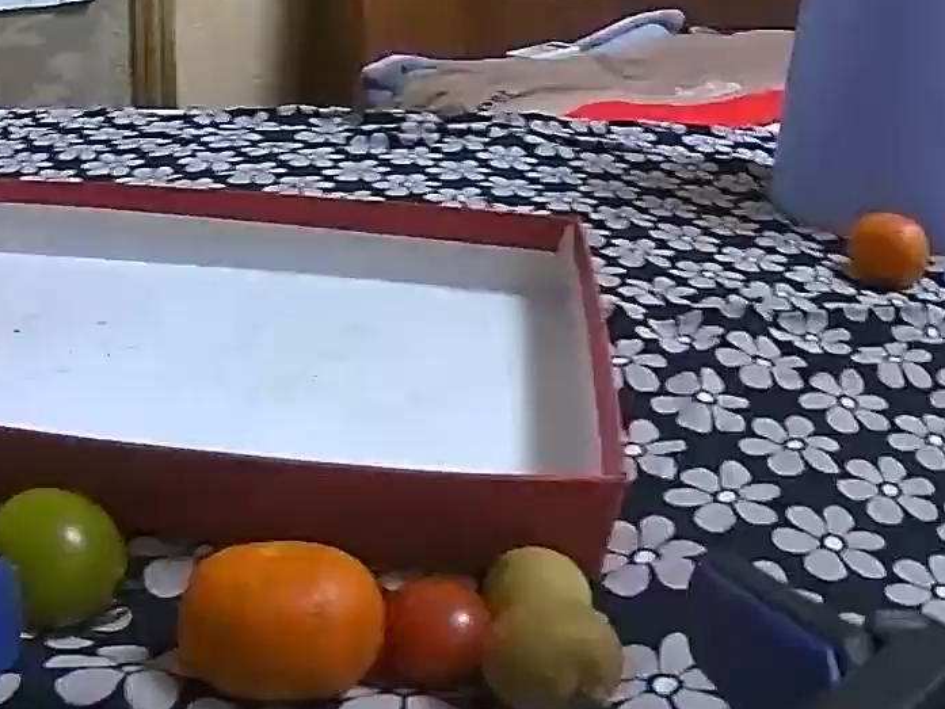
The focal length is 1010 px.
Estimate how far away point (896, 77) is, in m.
0.501
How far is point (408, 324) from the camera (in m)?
0.396
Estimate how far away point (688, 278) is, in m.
0.461
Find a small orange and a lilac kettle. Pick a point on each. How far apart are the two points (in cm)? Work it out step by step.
Small orange: pixel (273, 618), depth ≈ 20.4 cm
Lilac kettle: pixel (898, 105), depth ≈ 50.3 cm
Offset in the image plane ≈ 37.1 cm
Depth offset = 50.3 - 20.4 = 29.9 cm
Distance = √(offset in the image plane² + depth offset²) = √(37.1² + 29.9²) = 47.6 cm
